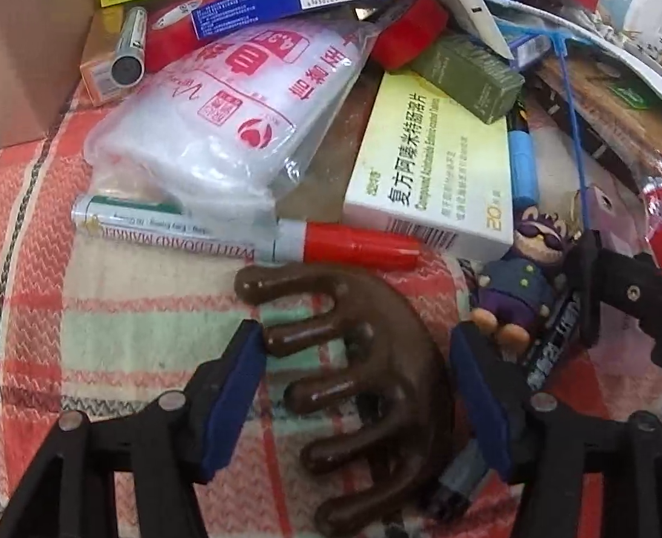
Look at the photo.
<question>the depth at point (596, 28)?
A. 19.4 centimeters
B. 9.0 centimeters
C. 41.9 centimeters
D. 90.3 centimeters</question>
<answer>A</answer>
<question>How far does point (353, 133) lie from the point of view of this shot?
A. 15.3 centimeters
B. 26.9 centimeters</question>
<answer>A</answer>
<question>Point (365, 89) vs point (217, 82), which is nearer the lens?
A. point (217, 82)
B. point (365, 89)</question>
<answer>A</answer>
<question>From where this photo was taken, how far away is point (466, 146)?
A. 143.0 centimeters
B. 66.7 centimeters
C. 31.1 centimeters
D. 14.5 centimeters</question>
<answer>D</answer>
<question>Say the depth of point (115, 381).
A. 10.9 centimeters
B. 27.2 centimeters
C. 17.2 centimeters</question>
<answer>A</answer>
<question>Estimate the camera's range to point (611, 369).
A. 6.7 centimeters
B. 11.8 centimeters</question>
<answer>B</answer>
